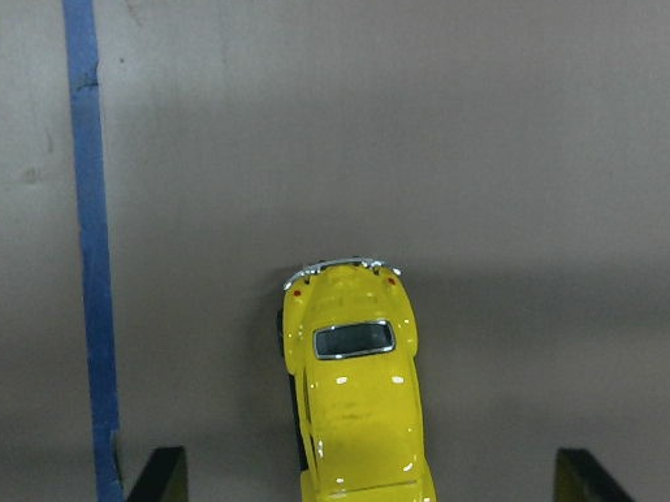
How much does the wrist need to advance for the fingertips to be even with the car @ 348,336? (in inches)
Roughly 1.4 in.
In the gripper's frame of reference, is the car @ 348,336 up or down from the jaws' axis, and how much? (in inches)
1.0 in up.
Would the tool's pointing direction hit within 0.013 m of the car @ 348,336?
No.
